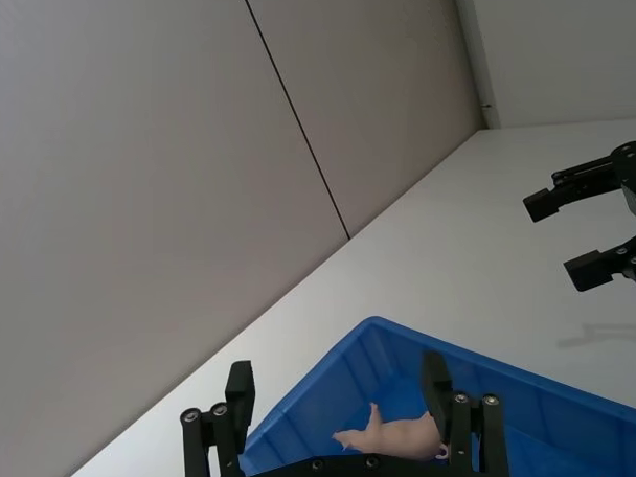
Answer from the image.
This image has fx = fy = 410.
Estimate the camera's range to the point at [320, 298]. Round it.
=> ~58 centimetres.
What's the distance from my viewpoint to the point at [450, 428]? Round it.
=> ~15 centimetres.
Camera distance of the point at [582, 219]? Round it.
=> ~51 centimetres.
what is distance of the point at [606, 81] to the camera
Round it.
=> ~65 centimetres.
